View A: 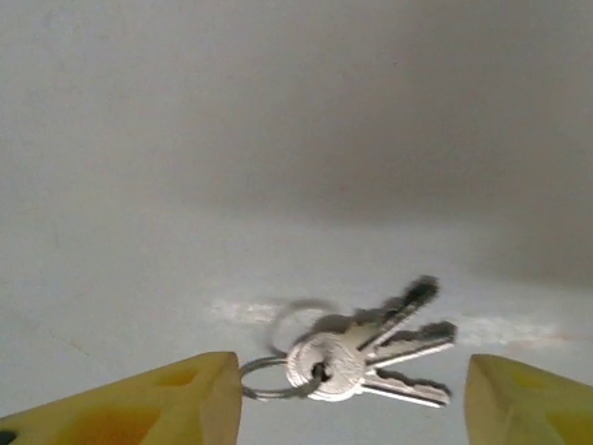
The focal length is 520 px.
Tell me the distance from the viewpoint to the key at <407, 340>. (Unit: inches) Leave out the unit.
4.8
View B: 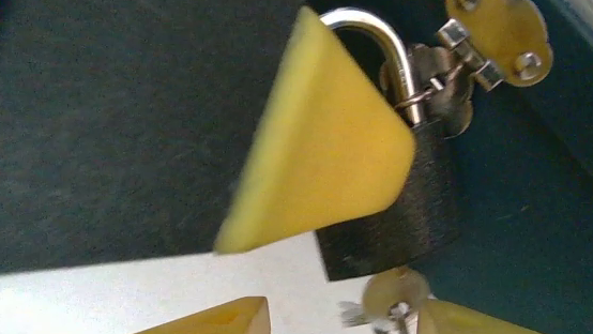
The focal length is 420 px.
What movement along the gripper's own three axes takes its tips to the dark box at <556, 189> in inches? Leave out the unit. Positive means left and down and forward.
-1.8, -1.1, +0.4
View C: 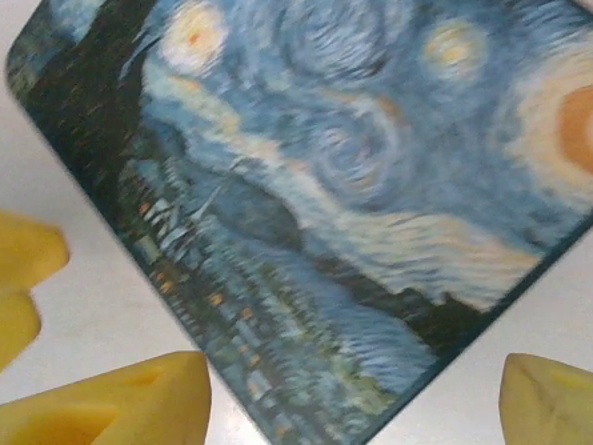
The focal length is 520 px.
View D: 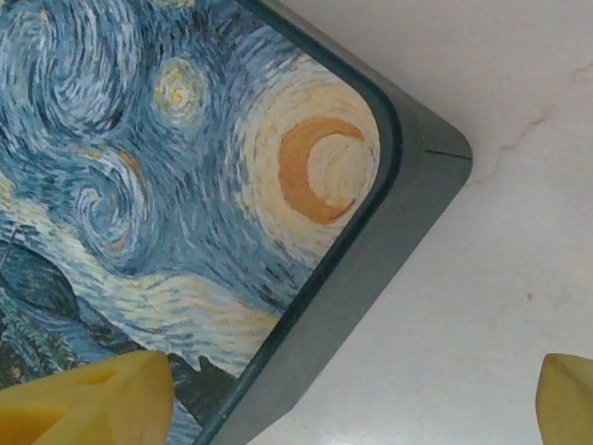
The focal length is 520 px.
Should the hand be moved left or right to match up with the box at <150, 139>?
left
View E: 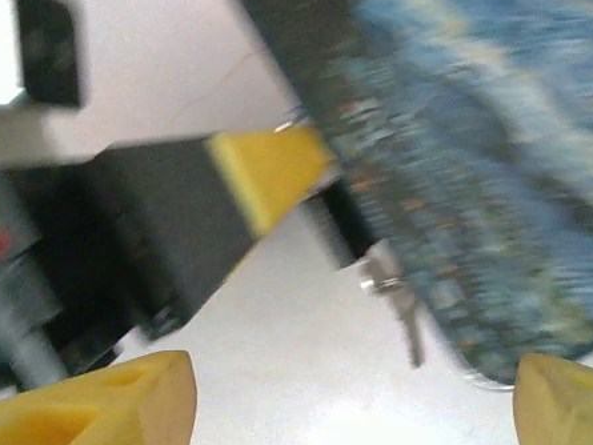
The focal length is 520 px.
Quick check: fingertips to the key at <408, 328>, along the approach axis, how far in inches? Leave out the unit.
4.0
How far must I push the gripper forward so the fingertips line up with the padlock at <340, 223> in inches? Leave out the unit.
3.3
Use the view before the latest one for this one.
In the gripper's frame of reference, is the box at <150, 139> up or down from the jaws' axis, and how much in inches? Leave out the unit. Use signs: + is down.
-1.2
